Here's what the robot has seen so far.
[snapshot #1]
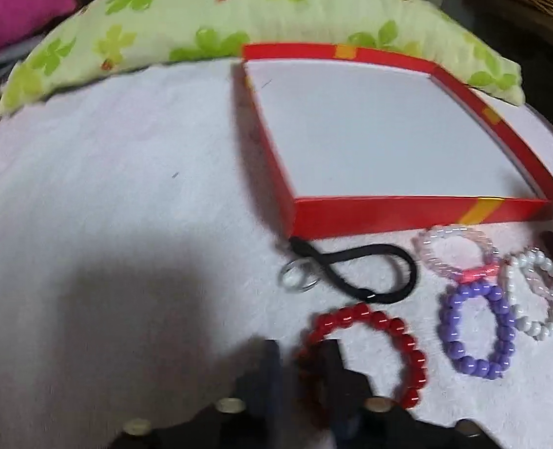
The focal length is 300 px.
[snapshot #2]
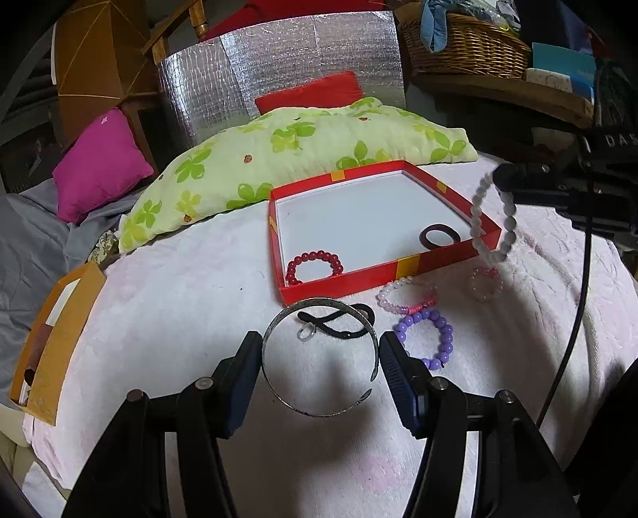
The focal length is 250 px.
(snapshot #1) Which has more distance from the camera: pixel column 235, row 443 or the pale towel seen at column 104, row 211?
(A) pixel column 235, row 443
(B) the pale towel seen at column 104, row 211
B
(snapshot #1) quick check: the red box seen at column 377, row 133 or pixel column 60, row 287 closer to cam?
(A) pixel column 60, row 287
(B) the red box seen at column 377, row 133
A
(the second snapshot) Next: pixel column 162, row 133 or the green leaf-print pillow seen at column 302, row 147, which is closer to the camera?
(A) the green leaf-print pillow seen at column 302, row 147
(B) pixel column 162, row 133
A
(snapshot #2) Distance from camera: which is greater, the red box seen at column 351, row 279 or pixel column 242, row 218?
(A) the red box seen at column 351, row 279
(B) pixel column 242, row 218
B
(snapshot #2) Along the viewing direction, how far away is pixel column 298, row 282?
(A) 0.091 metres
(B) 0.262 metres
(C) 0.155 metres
B
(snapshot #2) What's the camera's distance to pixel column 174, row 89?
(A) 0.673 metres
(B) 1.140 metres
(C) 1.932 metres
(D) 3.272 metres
A
